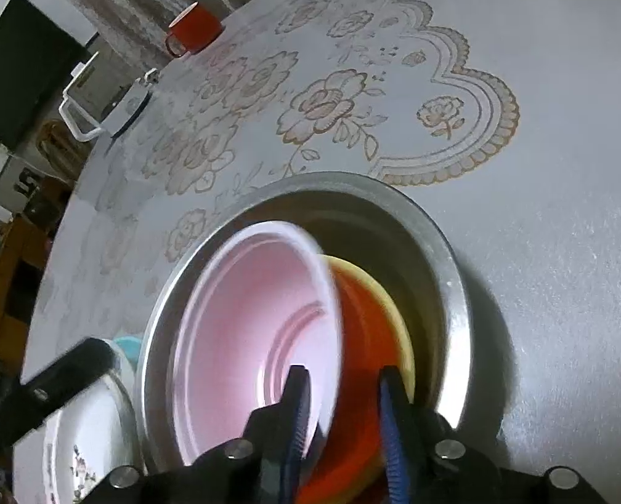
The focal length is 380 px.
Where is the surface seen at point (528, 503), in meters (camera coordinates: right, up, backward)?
(0.044, -0.052, -0.056)

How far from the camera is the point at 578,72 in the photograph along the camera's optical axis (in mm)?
182

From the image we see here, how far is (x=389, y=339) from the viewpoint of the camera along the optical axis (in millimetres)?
125

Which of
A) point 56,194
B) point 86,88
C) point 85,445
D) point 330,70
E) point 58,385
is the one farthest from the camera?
point 56,194

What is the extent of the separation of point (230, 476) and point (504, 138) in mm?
213

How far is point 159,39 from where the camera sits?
5.388ft

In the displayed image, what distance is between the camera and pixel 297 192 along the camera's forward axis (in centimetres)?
18.3

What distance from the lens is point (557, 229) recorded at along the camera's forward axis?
153 millimetres

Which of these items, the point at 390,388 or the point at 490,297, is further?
the point at 490,297

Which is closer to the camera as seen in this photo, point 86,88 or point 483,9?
point 483,9

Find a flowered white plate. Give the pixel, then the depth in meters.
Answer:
(87, 455), 0.243 meters

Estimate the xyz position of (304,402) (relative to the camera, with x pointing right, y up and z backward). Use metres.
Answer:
(-0.002, -0.042, -0.100)

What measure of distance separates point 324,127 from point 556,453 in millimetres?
268

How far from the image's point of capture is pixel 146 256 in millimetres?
360

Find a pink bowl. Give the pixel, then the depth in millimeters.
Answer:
(252, 314), 188 millimeters

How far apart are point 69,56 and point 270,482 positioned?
2.396m

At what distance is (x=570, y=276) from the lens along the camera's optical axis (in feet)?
0.460

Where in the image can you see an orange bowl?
(368, 333)

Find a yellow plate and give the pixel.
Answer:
[403, 333]

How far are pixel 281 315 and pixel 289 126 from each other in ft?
0.647

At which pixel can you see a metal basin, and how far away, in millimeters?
[436, 239], 129 millimeters

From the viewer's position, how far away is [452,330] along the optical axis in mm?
113
